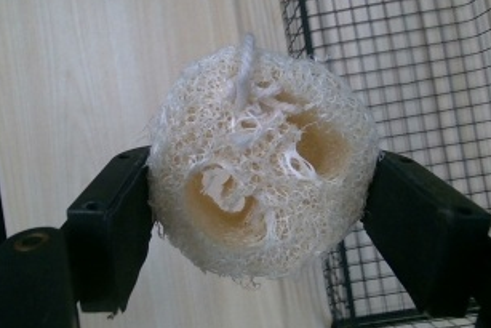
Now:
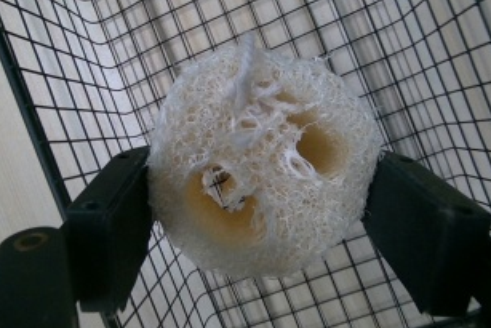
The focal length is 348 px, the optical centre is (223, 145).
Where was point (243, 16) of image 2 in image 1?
[389, 74]
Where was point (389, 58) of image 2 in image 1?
[475, 124]
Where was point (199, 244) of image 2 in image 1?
moved
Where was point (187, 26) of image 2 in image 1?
[351, 71]
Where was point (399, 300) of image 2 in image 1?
hidden
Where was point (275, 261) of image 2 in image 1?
moved
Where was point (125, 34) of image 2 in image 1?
hidden
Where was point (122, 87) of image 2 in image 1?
hidden
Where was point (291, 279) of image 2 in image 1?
hidden
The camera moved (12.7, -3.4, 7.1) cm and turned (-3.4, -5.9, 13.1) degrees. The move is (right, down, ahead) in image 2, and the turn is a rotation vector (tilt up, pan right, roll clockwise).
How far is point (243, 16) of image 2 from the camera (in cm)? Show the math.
Match in image 1: (389, 74)
Lens distortion: small
Without the rotation = (389, 74) rotated by (3.4, 5.9, -13.1) degrees = (414, 5)
Disparity in x = 414 - 243 = 171 px
Pixels from centre = 414 - 223 = 191 px
Depth = (focal length * move right - pixels from centre * move ahead) / disparity = (348 * 12.7 - 191 * 7.1) / 171 = (4419.6 - 1356.1) / 171 = 3063.5 / 171 = 17.9 cm
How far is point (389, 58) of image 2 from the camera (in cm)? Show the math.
Match in image 1: (475, 124)
Lens distortion: small
Without the rotation = (475, 124) rotated by (3.4, 5.9, -13.1) degrees = (522, 34)
Disparity in x = 522 - 389 = 133 px
Pixels from centre = 522 - 223 = 299 px
Depth = (focal length * move right - pixels from centre * move ahead) / disparity = (348 * 12.7 - 299 * 7.1) / 133 = (4419.6 - 2122.9) / 133 = 2296.7 / 133 = 17.3 cm
